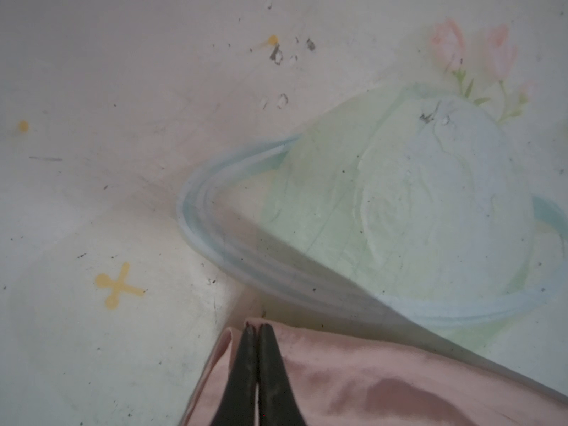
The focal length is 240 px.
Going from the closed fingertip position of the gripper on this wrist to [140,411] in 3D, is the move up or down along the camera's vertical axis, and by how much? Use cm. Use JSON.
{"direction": "down", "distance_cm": 5.5}

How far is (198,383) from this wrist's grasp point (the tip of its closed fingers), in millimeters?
68

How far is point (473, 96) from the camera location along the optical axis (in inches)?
6.33

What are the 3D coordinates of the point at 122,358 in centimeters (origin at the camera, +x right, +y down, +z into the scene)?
(-8.6, 7.2, 12.1)

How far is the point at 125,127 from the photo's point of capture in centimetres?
10.8

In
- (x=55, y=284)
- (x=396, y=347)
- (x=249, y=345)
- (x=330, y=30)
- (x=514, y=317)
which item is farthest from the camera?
(x=514, y=317)

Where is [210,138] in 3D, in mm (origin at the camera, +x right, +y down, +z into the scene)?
(-39, -36, 120)

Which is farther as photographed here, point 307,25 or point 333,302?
point 333,302

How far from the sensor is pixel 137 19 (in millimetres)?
104

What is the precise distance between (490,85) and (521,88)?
0.078ft

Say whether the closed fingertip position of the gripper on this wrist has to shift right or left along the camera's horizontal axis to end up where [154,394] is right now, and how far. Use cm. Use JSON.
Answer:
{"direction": "left", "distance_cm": 6.0}

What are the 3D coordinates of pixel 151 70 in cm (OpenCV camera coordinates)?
(-6.5, -6.5, 10.8)

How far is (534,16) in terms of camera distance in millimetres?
166

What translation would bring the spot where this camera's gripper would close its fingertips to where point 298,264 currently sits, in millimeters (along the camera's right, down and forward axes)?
(19, -20, 47)

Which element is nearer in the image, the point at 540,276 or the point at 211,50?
the point at 211,50

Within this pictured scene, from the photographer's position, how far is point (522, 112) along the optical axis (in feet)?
0.57

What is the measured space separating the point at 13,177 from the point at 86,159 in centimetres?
3.2

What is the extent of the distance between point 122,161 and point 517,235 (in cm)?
25.4

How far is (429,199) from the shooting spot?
161mm

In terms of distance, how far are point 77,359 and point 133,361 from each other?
0.088 feet

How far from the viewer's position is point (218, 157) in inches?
4.80

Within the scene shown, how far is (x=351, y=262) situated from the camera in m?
0.15

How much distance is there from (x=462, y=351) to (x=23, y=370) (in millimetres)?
264

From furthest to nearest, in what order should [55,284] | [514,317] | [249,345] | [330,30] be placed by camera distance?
[514,317] > [330,30] > [55,284] > [249,345]

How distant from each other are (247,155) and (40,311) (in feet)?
0.41

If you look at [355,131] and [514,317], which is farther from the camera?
[514,317]

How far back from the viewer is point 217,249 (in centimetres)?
12.7
